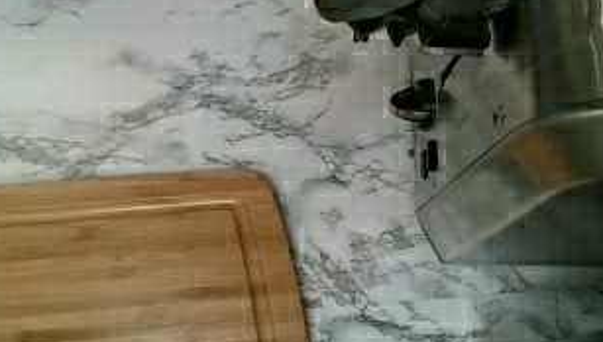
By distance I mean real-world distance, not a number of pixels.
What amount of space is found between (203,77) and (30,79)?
11.0 centimetres

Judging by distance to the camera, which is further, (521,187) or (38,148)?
(38,148)

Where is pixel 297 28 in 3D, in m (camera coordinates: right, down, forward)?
(-0.003, -0.094, 0.398)

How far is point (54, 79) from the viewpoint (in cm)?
38.0

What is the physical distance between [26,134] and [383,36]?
0.773 ft

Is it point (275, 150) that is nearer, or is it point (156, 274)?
point (156, 274)

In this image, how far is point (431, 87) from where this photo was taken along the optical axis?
1.020ft

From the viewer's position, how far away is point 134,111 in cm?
37.6

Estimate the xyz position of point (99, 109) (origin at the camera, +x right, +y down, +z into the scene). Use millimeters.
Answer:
(-127, -39, 375)

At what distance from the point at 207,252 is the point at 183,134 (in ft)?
0.264

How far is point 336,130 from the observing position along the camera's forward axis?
37.8 centimetres

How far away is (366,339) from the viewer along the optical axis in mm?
341

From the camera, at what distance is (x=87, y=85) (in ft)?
1.247

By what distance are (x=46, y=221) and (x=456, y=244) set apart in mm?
220

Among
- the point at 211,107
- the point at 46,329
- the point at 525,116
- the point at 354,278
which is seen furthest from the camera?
the point at 211,107

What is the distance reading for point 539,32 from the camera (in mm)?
212

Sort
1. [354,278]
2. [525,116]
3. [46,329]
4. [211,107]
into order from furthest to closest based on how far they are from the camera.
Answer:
[211,107]
[354,278]
[46,329]
[525,116]

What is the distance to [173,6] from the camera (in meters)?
0.399

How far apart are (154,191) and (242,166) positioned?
0.056 meters

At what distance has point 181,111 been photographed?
1.237ft

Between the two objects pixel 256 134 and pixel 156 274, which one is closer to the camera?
pixel 156 274

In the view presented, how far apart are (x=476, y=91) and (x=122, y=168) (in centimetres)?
21.5

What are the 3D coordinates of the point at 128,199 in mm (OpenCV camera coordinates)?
(-98, 16, 341)
